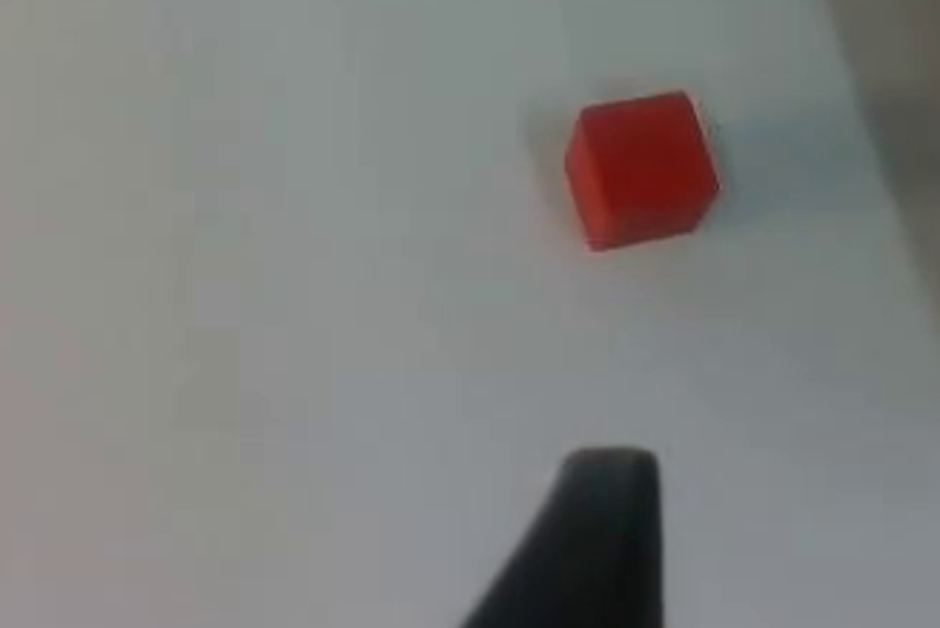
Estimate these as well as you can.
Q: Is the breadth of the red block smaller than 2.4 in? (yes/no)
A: Yes
